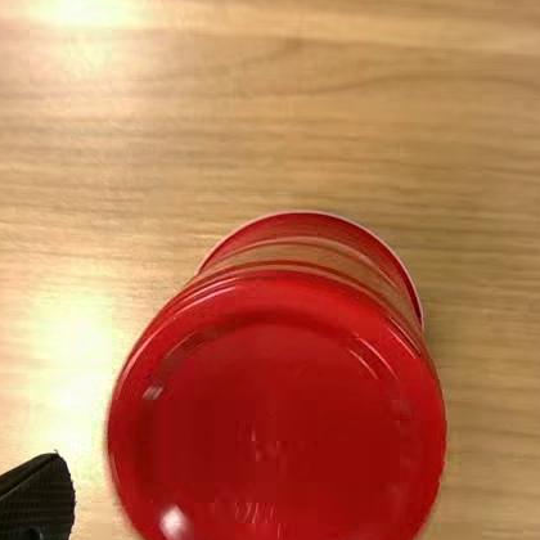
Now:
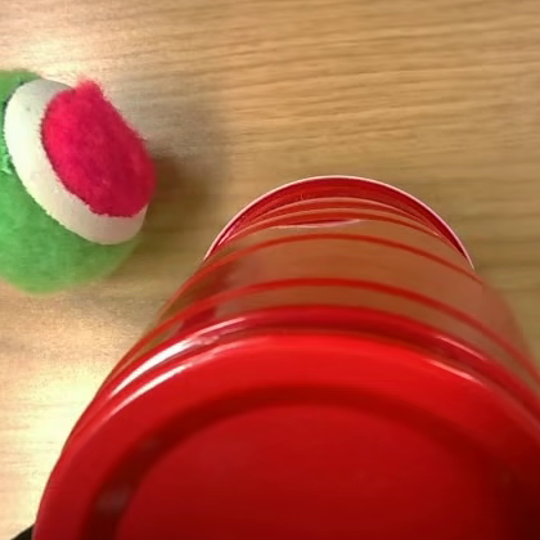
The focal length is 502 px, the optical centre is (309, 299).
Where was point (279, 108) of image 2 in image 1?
[484, 278]
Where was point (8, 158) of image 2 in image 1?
hidden
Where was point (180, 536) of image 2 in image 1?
moved
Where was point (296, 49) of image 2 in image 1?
[511, 224]
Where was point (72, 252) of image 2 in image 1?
hidden
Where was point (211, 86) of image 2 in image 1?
[424, 245]
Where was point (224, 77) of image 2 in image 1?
[438, 239]
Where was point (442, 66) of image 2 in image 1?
out of view
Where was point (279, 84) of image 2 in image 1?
[489, 254]
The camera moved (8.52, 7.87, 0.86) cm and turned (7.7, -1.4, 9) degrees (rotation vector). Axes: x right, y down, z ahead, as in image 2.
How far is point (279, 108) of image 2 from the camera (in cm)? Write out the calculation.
In image 1: (484, 278)
Lens distortion: small
With the camera's turn undone = (484, 278) rotated by (-7.7, 1.4, -9) degrees = (498, 317)
Shift in x = 498 - 279 = 219 px
Pixels from centre = 498 - 309 = 189 px
Depth = (focal length * move right - pixels from centre * move ahead) / shift = (502 * 8.52 - 189 * 0.86) / 219 = (4277.04 - 162.54) / 219 = 4114.5 / 219 = 18.8 cm
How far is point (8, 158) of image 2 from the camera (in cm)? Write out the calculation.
In image 1: hidden, so can't triangulate
Estimated depth ≈ 12.8 cm
